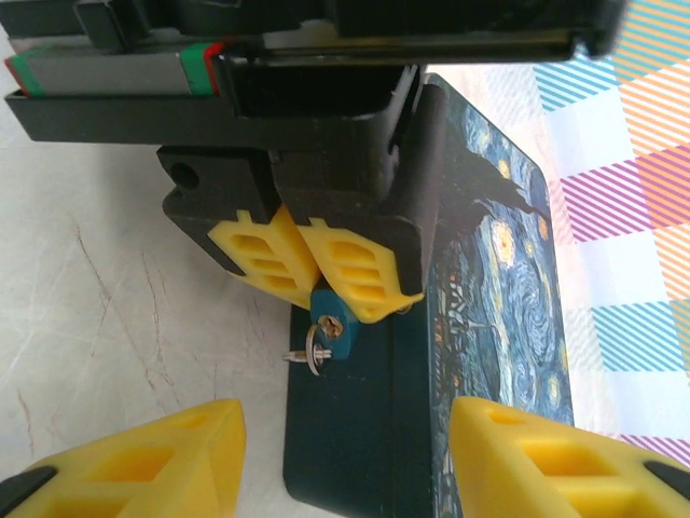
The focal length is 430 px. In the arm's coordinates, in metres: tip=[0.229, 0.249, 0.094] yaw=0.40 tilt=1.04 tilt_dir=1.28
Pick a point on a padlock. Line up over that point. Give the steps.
Padlock: pixel (341, 337)
Spot straight below the gripper: (171, 405)
Error right in the image ~ 0.020 m
Error up in the image ~ 0.021 m
Image right, in the arm's axes = (cos(yaw), sin(yaw)) = (cos(0.40), sin(0.40)) = (0.921, 0.389)
Image up, in the arm's axes = (-sin(yaw), cos(yaw)) = (-0.389, 0.921)
Move = error right * image right + error up * image up = 0.020 * (0.921, 0.389) + 0.021 * (-0.389, 0.921) = (0.010, 0.027) m
Goal = tip + move = (0.229, 0.249) + (0.010, 0.027) = (0.239, 0.276) m
Distance to move = sqrt(0.010**2 + 0.027**2) = 0.029 m
Lined up before the move (within 0.02 m)? 0.029 >= 0.02, so no
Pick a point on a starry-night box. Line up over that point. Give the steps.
Starry-night box: pixel (496, 270)
Spot straight below the gripper: (171, 405)
Error right in the image ~ 0.099 m
Error up in the image ~ 0.052 m
Image right, in the arm's axes = (cos(yaw), sin(yaw)) = (cos(0.40), sin(0.40)) = (0.921, 0.389)
Image up, in the arm's axes = (-sin(yaw), cos(yaw)) = (-0.389, 0.921)
Move = error right * image right + error up * image up = 0.099 * (0.921, 0.389) + 0.052 * (-0.389, 0.921) = (0.071, 0.086) m
Goal = tip + move = (0.229, 0.249) + (0.071, 0.086) = (0.300, 0.335) m
Distance to move = sqrt(0.071**2 + 0.086**2) = 0.112 m
Lined up before the move (within 0.02 m)? 0.112 >= 0.02, so no
